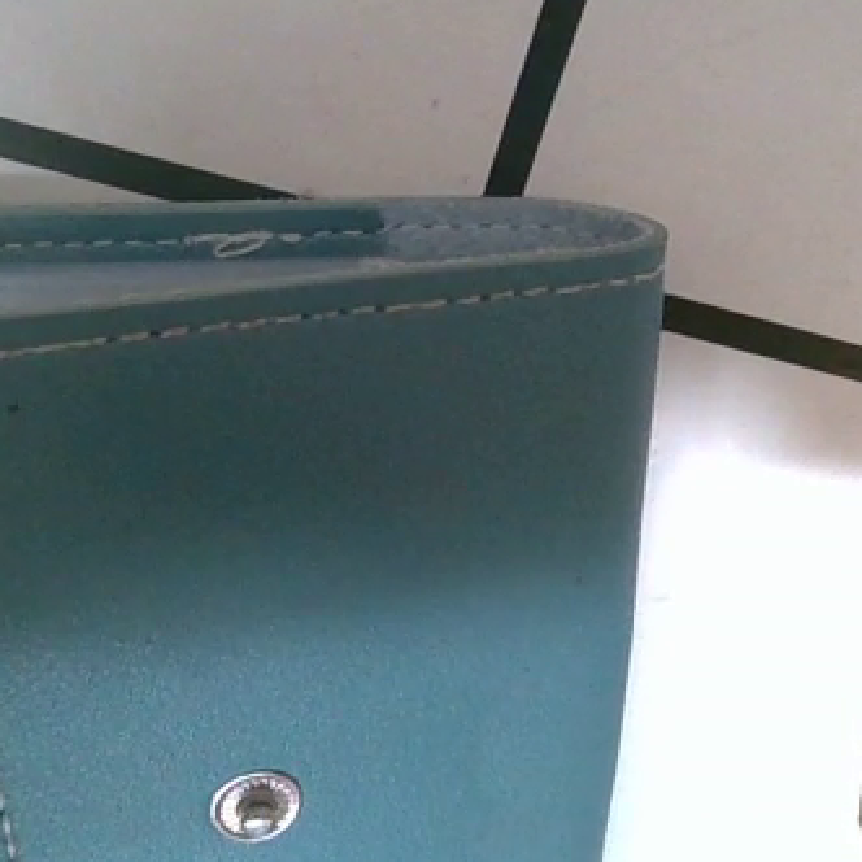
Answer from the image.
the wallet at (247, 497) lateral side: Left.
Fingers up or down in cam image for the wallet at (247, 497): Up.
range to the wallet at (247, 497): 9 centimeters.
